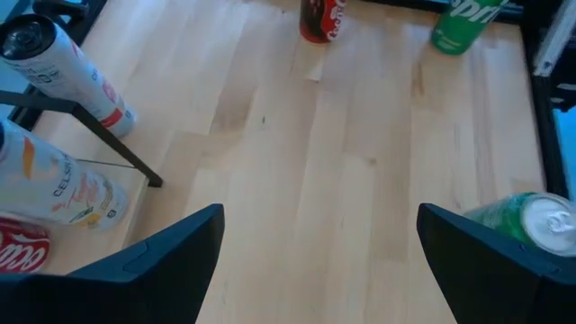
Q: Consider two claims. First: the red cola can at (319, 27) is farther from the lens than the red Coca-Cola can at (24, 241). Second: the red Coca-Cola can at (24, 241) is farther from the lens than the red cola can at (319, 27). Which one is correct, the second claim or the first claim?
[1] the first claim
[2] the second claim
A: [1] the first claim
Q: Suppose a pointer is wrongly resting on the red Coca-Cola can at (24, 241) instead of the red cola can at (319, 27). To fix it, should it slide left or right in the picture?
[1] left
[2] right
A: [2] right
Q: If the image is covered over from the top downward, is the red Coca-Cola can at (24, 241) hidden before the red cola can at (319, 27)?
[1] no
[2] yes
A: [1] no
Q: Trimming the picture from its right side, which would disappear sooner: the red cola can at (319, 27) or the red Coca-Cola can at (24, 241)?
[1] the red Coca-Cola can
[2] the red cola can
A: [2] the red cola can
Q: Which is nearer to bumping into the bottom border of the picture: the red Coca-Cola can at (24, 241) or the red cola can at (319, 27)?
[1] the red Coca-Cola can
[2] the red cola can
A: [1] the red Coca-Cola can
